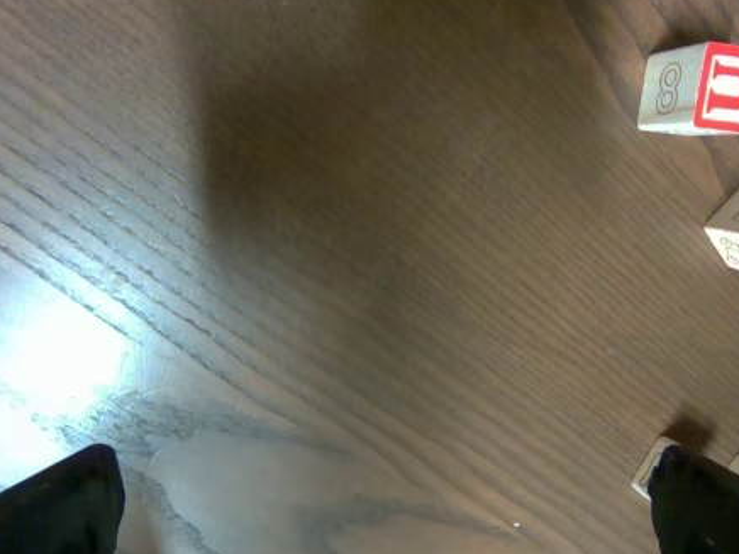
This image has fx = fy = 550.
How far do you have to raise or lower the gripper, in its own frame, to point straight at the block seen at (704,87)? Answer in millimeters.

49 up

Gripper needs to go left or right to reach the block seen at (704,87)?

right

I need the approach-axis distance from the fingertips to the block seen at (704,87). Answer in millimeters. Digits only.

141

